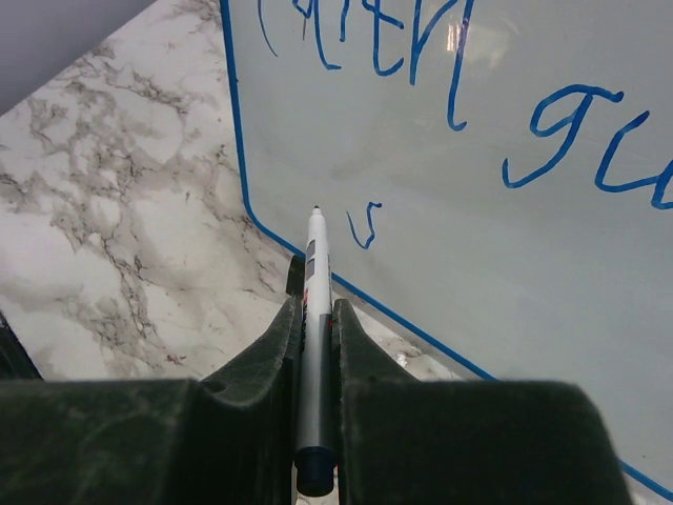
the spot at pixel (326, 63) camera depth (centimetres): 17.5
depth reading for the spot at pixel (8, 239) (centimetres): 35.4
lens-to-spot at pixel (419, 258) distance (centimetres): 20.5
range the spot at pixel (406, 375) to the spot at pixel (8, 239) (centimetres): 40.7
